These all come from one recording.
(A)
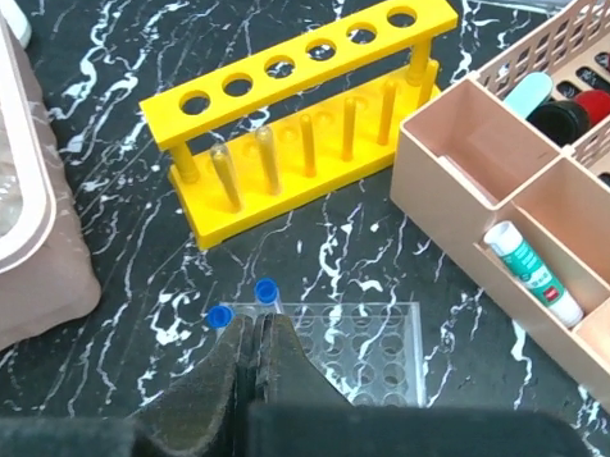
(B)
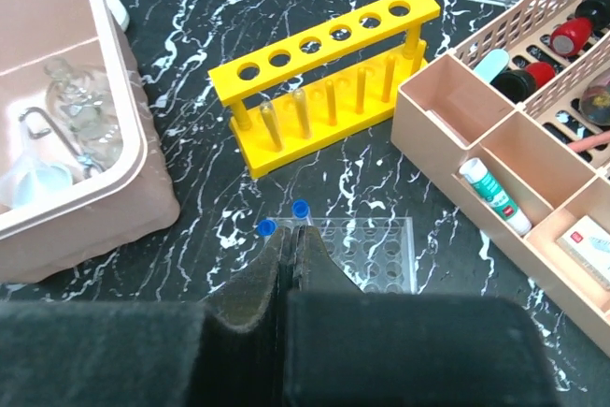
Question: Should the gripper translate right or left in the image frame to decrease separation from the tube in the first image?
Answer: Right

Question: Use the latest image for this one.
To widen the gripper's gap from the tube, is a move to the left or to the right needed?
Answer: Left

